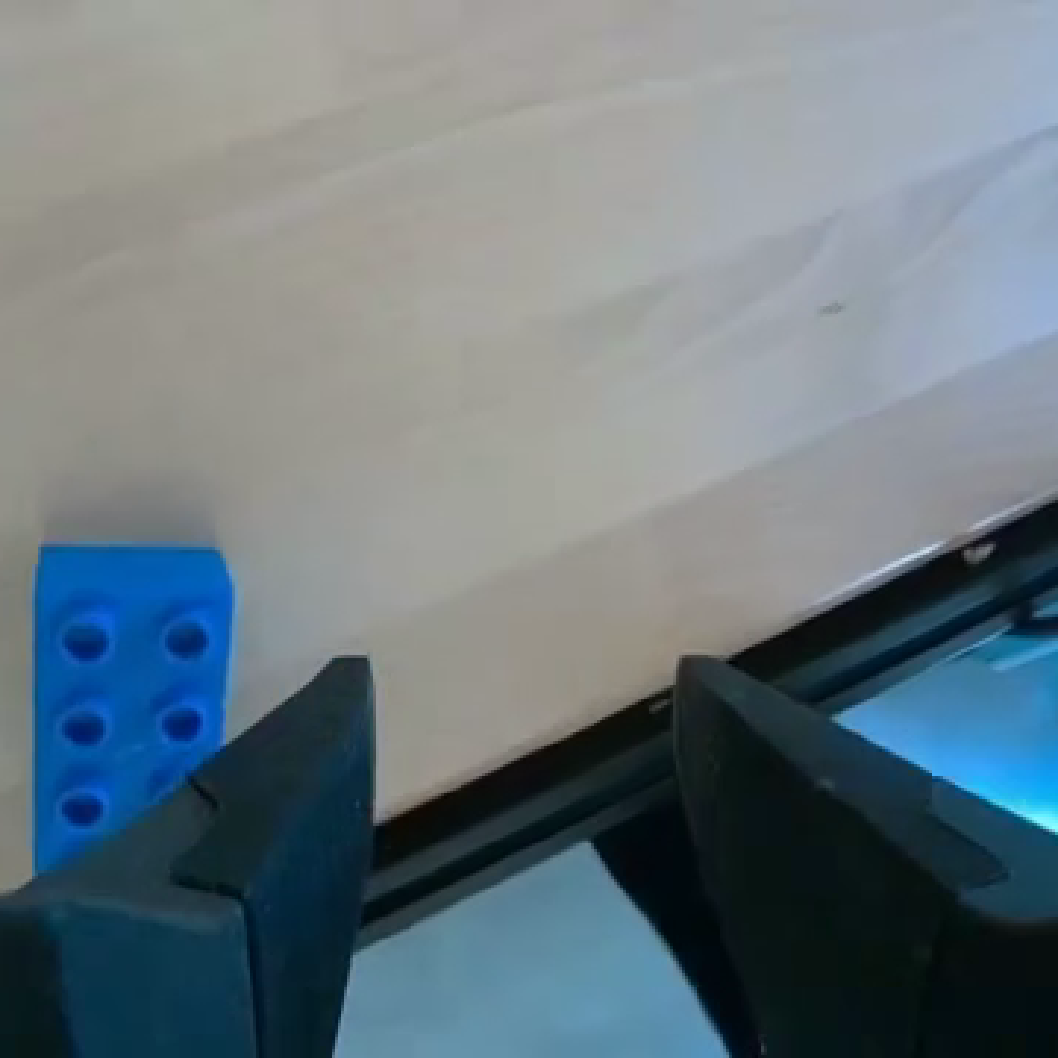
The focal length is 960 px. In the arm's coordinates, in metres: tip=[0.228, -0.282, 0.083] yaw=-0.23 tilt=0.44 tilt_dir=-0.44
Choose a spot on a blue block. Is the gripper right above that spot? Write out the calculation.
Blue block: at (130, 601)
Spot straight below the gripper: (291, 470)
Gap right in the picture ≈ -0.033 m
Gap up in the picture ≈ -0.014 m
Picture right, in the arm's axes = (cos(yaw), sin(yaw)) = (cos(-0.23), sin(-0.23)) = (0.974, -0.228)
Picture up, in the arm's axes = (-sin(yaw), cos(yaw)) = (0.228, 0.974)
Move = gap right × picture right + gap up × picture up = -0.033 × (0.974, -0.228) + (-0.014) × (0.228, 0.974) = (-0.035, -0.006) m
New position = tip + move = (0.228, -0.282) + (-0.035, -0.006) = (0.193, -0.288) m
Length of the move = √((-0.035)² + (-0.006)²) = 0.036 m
Lined up (within 0.02 m)? 0.036 ≥ 0.02, so no
